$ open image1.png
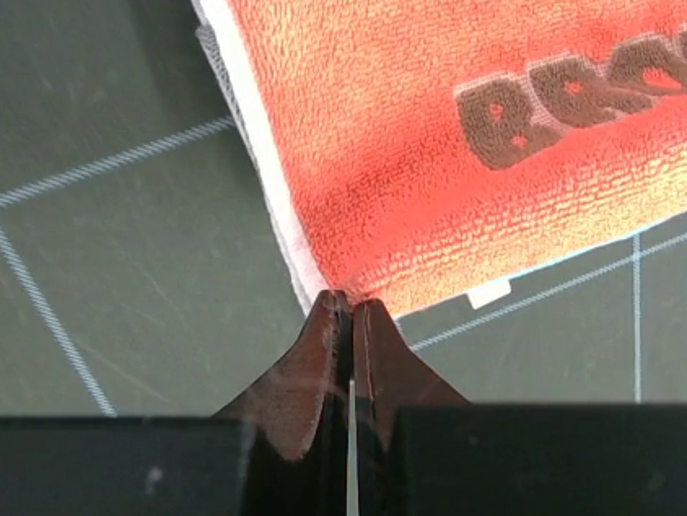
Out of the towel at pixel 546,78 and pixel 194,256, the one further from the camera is pixel 194,256.
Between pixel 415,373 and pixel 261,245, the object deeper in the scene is pixel 261,245.
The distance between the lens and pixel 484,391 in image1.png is 0.270 m.
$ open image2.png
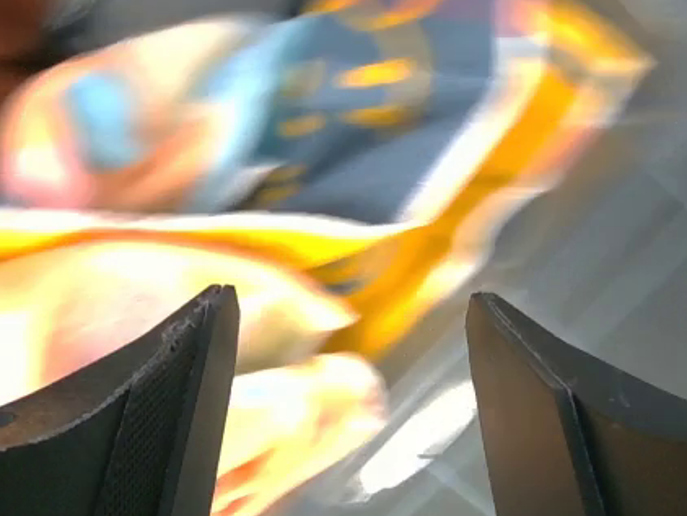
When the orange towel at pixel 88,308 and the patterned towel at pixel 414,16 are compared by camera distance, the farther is the patterned towel.
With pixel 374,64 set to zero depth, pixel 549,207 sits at 0.048 m.
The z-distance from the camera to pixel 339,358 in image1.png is 0.104 m.
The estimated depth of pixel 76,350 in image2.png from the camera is 0.232 m.
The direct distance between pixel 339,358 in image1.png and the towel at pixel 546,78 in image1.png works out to 0.113 m.
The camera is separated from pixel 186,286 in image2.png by 0.247 m.
